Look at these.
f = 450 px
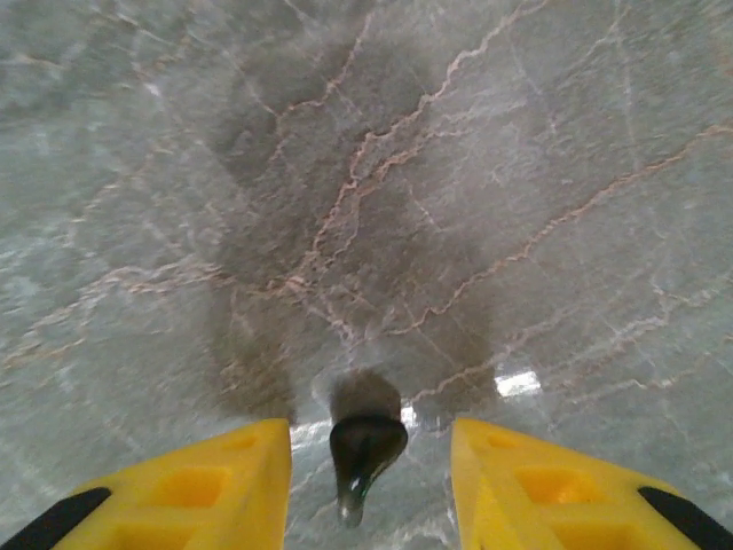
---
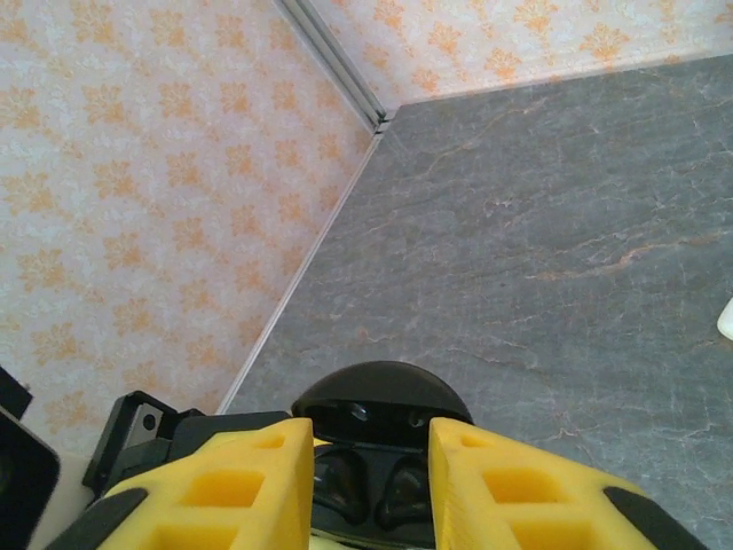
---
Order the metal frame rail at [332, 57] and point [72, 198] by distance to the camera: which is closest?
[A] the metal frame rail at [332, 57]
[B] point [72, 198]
B

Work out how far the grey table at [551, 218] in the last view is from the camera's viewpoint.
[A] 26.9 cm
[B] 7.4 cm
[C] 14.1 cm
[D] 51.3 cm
D

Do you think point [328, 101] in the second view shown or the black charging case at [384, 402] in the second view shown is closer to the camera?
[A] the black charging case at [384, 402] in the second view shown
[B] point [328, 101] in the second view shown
A

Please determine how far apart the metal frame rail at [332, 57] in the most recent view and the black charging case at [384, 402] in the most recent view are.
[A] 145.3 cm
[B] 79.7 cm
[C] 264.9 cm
B

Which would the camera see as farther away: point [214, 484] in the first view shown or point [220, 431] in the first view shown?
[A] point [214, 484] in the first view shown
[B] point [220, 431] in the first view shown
B

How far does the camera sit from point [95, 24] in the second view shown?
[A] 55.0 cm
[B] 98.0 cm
A

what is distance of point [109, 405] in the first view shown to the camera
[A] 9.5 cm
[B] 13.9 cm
A

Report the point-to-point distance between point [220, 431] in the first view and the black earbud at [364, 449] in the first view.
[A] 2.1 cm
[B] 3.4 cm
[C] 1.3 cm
B

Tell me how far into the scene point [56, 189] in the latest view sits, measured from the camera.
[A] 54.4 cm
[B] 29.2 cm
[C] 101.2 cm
A

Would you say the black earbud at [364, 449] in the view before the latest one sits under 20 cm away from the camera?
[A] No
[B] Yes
B

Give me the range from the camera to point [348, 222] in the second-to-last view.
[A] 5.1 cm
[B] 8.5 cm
B

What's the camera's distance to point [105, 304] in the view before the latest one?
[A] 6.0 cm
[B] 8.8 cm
B

